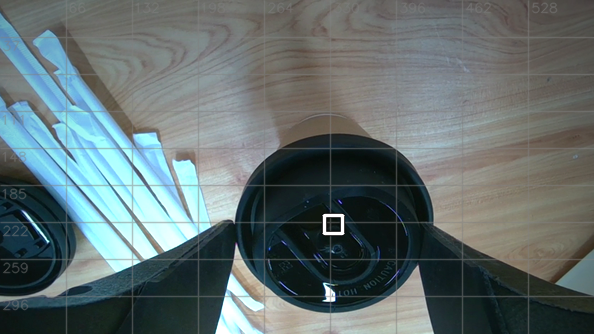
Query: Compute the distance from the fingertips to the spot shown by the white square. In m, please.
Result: 0.017 m
